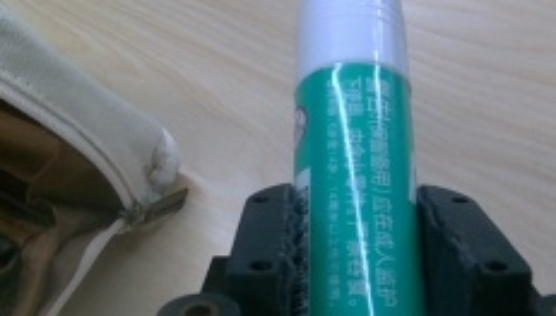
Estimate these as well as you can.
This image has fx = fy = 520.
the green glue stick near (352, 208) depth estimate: 9.0 centimeters
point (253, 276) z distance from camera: 7.2 centimeters
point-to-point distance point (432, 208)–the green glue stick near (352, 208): 1.4 centimeters
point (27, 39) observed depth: 14.1 centimeters
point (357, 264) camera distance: 8.5 centimeters
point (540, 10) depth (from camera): 24.4 centimeters
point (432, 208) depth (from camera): 9.1 centimeters
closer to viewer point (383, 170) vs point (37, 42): point (383, 170)
